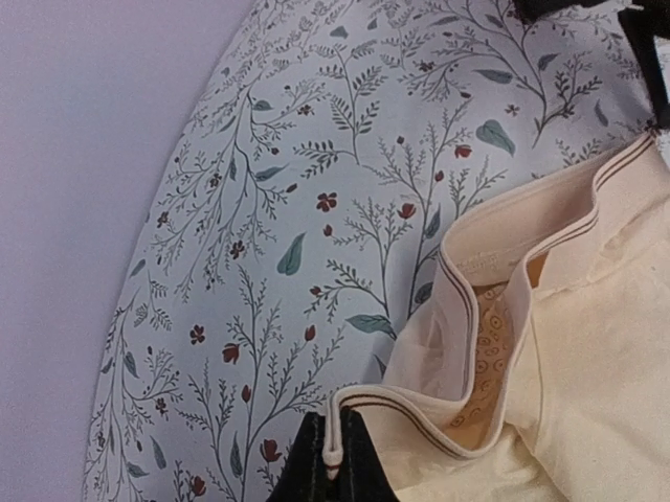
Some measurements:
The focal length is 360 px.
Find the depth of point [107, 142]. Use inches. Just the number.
12.6
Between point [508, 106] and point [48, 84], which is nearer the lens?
point [508, 106]
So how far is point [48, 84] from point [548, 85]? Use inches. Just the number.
17.3
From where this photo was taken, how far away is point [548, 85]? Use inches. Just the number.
8.1
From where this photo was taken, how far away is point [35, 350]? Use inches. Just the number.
9.7
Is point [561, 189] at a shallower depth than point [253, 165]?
Yes.
